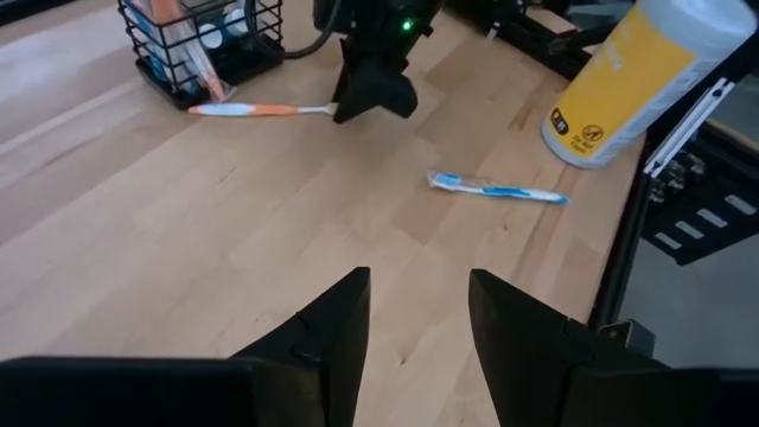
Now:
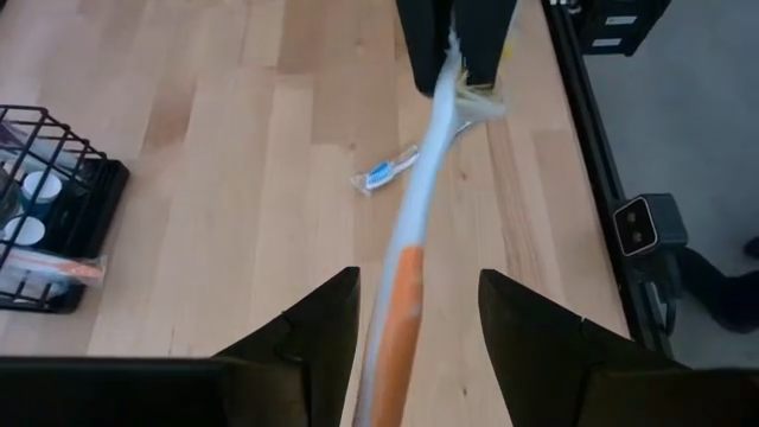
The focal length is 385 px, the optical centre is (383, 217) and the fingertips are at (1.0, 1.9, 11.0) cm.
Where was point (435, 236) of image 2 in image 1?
[457, 248]
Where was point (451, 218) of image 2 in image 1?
[476, 246]
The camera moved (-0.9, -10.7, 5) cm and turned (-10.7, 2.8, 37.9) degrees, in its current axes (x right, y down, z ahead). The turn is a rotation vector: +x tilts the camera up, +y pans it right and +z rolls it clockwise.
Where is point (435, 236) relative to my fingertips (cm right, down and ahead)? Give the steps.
Match in image 1: (457, 248)
Lens distortion: small
With the camera's turn undone = (457, 248) rotated by (10.7, -2.8, -37.9) degrees = (420, 135)
Shift in y = 135 - 236 = -101 px
Pixels from centre = 135 - 217 = -82 px
Depth = (focal length * move down - pixels from centre * move ahead) / shift = (385 * (-10.7) - (-82) * 5) / (-101) = (-4119.5 - (-410)) / (-101) = -3709.5 / (-101) = 36.7 cm
Right of the camera = (x - centre x) * depth / focal length = (435 - 383) * 36.7 / 385 = 5.0 cm
Down from the camera = (y - centre y) * depth / focal length = (236 - 217) * 36.7 / 385 = 1.8 cm
Offset = (right, down, depth) - fingertips = (5.0, 1.8, 36.7) - (1.0, 1.9, 11.0) = (4.0, -0.1, 25.7) cm
Between the fingers? no
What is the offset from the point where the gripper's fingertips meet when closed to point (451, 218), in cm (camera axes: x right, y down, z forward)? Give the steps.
Match in image 1: (476, 246)
Lens distortion: small
With the camera's turn undone = (476, 246) rotated by (10.7, -2.8, -37.9) degrees = (434, 121)
Shift in y = 121 - 218 = -97 px
Pixels from centre = 121 - 217 = -96 px
Depth = (focal length * move down - pixels from centre * move ahead) / shift = (385 * (-10.7) - (-96) * 5) / (-97) = (-4119.5 - (-480)) / (-97) = -3639.5 / (-97) = 37.5 cm
Right of the camera = (x - centre x) * depth / focal length = (451 - 383) * 37.5 / 385 = 6.6 cm
Down from the camera = (y - centre y) * depth / focal length = (218 - 217) * 37.5 / 385 = 0.1 cm
Offset = (right, down, depth) - fingertips = (6.6, 0.1, 37.5) - (1.0, 1.9, 11.0) = (5.6, -1.8, 26.5) cm
Between the fingers? no
